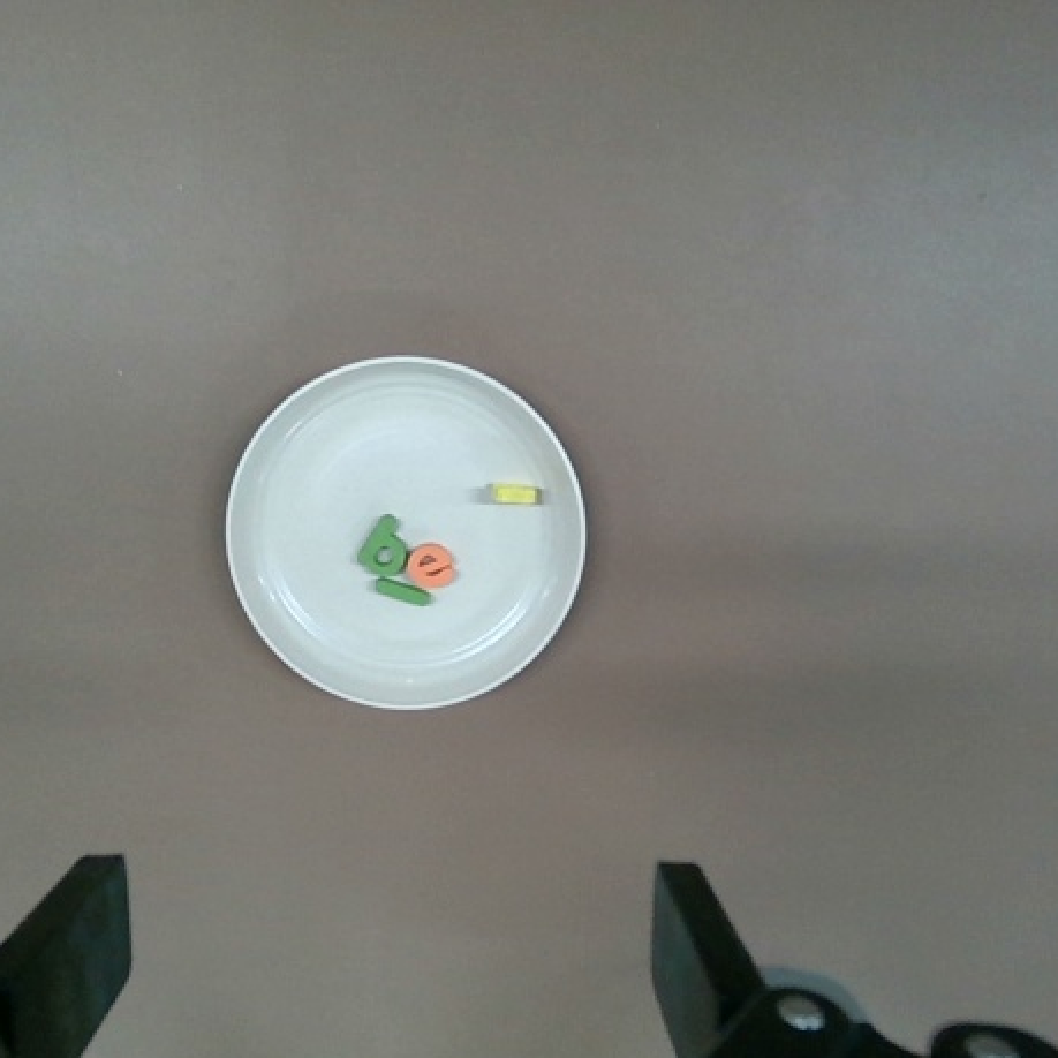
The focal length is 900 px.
[INFO] the plate near (x=409, y=439) camera range: 49.6 centimetres
[INFO] true width of the plate near (x=409, y=439): 19.7 centimetres
